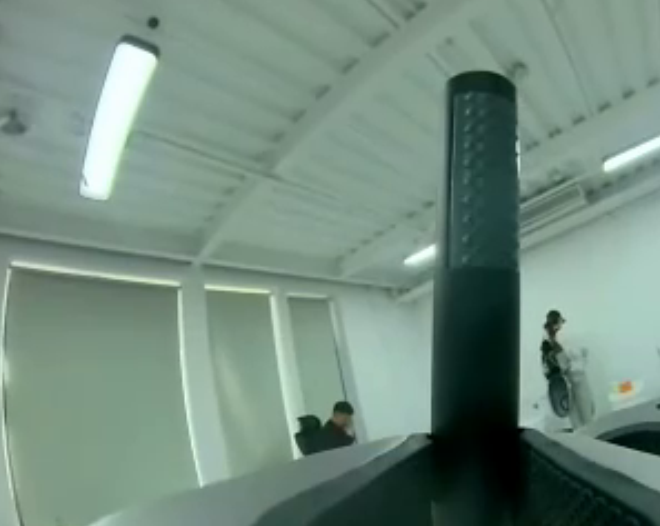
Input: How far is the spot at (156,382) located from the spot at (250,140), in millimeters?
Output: It comes to 2227 millimeters.
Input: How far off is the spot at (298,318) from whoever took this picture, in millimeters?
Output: About 4061 millimeters from the camera.
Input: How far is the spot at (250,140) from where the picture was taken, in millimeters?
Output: It's about 2318 millimeters away.
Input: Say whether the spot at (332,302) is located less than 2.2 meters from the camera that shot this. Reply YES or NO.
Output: NO
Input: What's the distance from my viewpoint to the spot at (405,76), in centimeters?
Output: Close to 187.0 centimeters.
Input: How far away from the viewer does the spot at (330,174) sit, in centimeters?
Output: The spot at (330,174) sits about 274.1 centimeters away.
